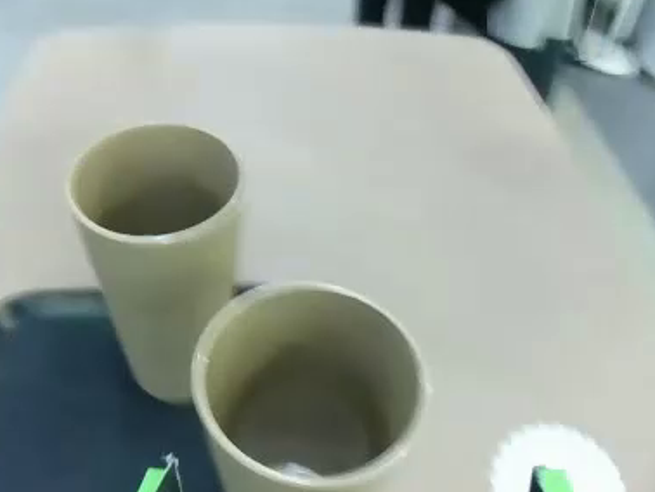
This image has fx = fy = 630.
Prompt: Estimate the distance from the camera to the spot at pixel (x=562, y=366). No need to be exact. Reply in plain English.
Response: From the look of it, the spot at pixel (x=562, y=366) is 40 cm from the camera.

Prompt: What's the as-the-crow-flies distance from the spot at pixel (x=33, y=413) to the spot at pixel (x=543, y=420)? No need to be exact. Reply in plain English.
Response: Measured in 3D, the distance from the spot at pixel (x=33, y=413) to the spot at pixel (x=543, y=420) is 33 cm.

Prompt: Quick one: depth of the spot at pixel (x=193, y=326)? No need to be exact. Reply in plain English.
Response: The camera's distance to the spot at pixel (x=193, y=326) comes out to 31 cm.

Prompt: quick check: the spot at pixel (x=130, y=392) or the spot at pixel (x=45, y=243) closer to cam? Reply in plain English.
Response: Between the spot at pixel (x=130, y=392) and the spot at pixel (x=45, y=243), the one that comes first in depth is the spot at pixel (x=130, y=392).

